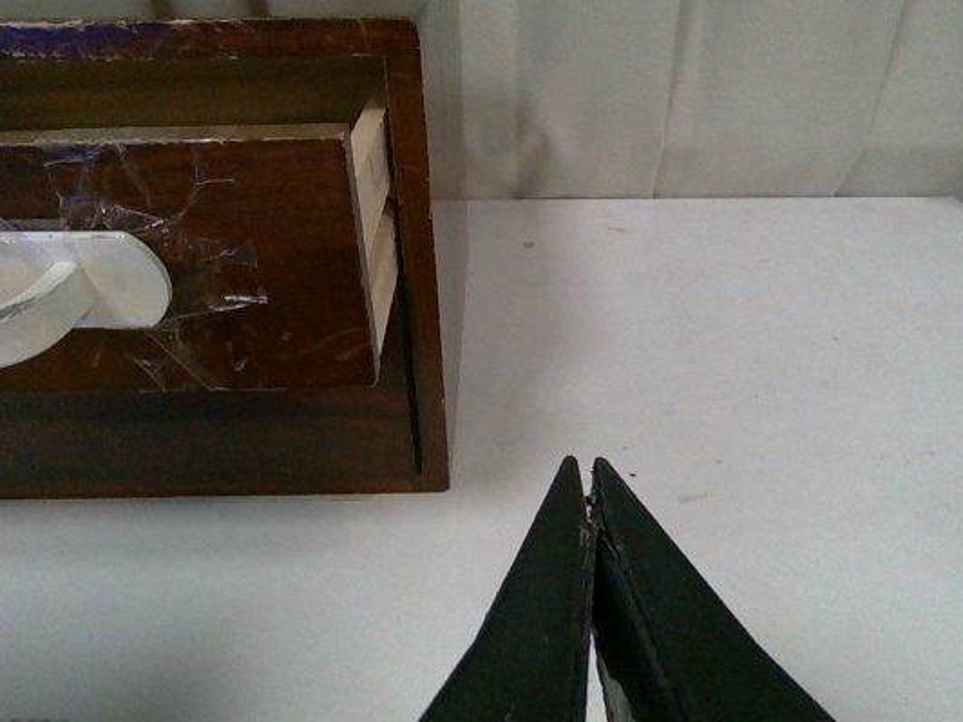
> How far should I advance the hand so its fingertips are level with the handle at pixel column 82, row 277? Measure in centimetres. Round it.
Around 9 centimetres forward.
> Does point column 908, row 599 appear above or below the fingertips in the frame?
Point column 908, row 599 appears below the fingertips in the frame.
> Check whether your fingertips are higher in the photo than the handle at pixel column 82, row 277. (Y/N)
N.
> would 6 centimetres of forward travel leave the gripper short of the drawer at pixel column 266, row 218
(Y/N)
Y
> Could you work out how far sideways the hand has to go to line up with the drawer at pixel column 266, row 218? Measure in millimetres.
72 millimetres left, approximately.
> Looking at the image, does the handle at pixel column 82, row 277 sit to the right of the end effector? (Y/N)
N
